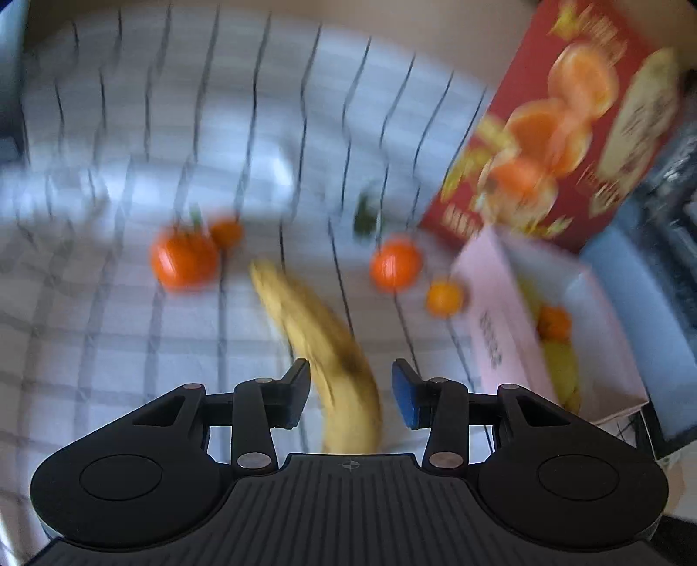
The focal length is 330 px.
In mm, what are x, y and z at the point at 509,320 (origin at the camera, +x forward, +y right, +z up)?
(236, 127, -27)

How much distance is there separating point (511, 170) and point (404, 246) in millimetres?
137

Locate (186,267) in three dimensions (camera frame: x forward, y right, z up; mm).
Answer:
(199, -109, 13)

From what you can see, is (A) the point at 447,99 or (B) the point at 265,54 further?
(A) the point at 447,99

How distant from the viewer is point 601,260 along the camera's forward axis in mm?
373

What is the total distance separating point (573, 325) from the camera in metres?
0.351

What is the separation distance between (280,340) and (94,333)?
13.6 centimetres

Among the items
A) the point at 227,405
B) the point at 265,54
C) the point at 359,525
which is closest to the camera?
the point at 359,525

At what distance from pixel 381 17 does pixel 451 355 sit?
12.45 inches

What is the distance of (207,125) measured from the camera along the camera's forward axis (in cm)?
22.7

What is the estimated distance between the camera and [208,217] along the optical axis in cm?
24.6

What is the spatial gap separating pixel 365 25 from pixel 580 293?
0.398m

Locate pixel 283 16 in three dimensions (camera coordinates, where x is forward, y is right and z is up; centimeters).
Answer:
(21.0, -5.9, 24.0)

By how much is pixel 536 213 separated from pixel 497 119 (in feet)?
0.358

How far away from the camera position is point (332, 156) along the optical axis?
0.285 m

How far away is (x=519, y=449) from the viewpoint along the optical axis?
2.31 inches

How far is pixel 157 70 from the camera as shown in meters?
0.207

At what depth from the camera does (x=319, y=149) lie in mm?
276

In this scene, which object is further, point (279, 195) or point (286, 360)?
point (279, 195)

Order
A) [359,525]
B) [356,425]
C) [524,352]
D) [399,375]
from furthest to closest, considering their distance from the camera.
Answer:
[524,352], [356,425], [399,375], [359,525]

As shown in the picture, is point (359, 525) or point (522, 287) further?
point (522, 287)

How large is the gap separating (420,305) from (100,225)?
0.288 meters

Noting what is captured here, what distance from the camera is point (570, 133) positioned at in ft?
0.759
